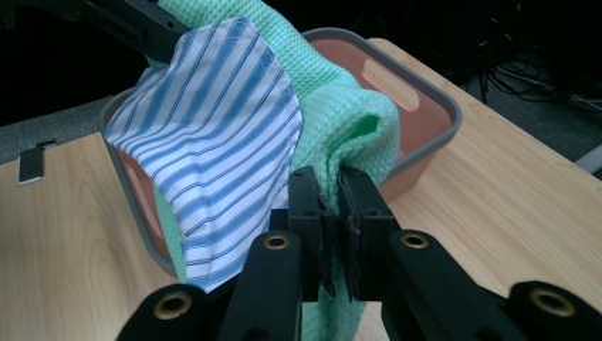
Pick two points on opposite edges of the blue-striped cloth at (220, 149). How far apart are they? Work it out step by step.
True size ≈ 6.4 cm
Edges: (156, 186), (297, 105)
Apparent size = √((297 − 156)² + (186 − 105)²) = 163 px
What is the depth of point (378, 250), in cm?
7.5
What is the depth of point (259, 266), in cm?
6.1
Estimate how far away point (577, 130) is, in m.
1.35
